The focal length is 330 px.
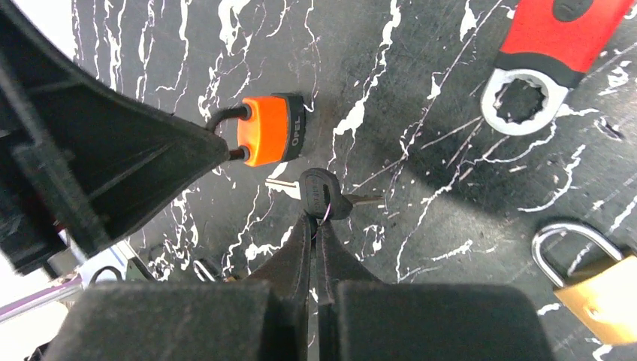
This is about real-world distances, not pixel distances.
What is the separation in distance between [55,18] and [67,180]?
0.41 meters

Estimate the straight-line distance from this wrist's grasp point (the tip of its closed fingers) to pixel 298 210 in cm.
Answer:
10.4

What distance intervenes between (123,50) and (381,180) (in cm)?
30.9

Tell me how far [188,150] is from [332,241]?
90 millimetres

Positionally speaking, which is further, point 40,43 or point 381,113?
point 381,113

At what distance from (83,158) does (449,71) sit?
0.554 ft

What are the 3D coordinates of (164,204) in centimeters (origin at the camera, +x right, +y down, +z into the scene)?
(-7.3, 0.9, 15.2)

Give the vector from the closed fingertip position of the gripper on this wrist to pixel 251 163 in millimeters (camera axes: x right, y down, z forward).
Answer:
(-41, -32, 59)

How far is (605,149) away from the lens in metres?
0.14

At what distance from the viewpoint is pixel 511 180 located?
162 mm

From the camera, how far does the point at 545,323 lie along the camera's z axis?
17.0 cm

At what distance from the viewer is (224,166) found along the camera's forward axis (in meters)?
0.29

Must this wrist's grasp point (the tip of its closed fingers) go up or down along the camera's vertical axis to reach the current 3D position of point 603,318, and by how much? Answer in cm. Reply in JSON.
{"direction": "down", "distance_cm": 4.1}

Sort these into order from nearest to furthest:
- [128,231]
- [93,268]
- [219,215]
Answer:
[128,231], [219,215], [93,268]

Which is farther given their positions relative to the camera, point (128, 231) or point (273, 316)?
point (128, 231)

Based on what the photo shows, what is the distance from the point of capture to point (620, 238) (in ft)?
0.47

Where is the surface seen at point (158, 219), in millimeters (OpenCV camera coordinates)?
(-193, 43, 391)

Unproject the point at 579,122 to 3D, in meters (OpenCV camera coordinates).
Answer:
(0.114, -0.027, 0.141)

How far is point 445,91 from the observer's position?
6.67 inches

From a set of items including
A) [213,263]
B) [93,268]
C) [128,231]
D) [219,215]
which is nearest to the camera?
[128,231]

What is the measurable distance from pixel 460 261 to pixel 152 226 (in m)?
0.36

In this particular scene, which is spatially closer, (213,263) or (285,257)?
(285,257)

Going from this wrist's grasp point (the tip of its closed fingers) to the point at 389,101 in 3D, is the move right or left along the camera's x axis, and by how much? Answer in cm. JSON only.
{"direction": "right", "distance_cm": 4.2}

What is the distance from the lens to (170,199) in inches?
6.10

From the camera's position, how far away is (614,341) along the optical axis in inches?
5.72

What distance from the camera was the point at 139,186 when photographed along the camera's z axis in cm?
14.3

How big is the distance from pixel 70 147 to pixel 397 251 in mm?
179
